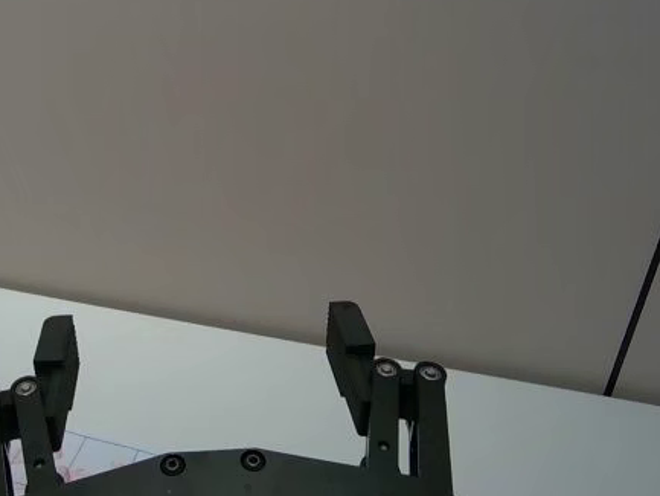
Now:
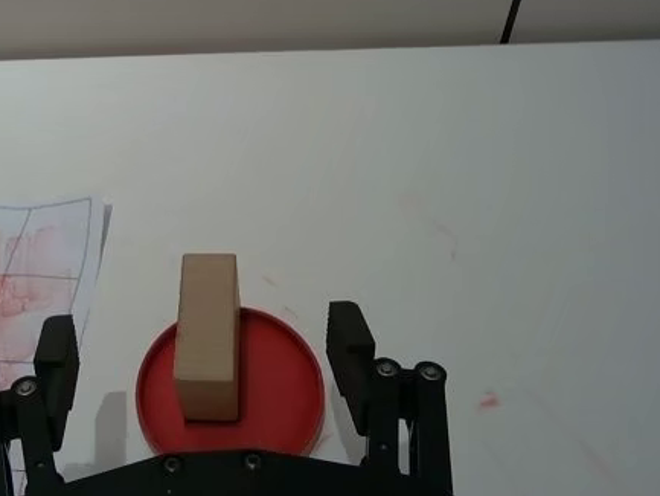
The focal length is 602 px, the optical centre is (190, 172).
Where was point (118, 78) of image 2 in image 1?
[263, 359]
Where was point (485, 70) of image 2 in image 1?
[585, 423]
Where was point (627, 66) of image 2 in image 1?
out of view
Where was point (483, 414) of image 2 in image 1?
out of view
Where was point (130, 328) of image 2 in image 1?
out of view
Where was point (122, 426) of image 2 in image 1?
out of view
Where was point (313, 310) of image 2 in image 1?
out of view
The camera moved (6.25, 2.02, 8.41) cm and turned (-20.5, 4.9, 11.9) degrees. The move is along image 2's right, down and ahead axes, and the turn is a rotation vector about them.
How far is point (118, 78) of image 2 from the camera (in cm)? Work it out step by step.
Match in image 1: (263, 359)
Lens distortion: small
With the camera's turn undone = (263, 359) rotated by (20.5, -4.9, -11.9) degrees = (222, 126)
Disparity in x = 222 - 118 = 104 px
Pixels from centre = 222 - 190 = 32 px
Depth = (focal length × move right - pixels from centre × move ahead) / disparity = (602 × 6.25 - 32 × 8.41) / 104 = (3762.5 - 269.12) / 104 = 3493.38 / 104 = 33.6 cm
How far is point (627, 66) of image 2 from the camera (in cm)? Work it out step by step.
Match in image 1: out of view, so can't triangulate
Depth by eye ≈ 31.6 cm
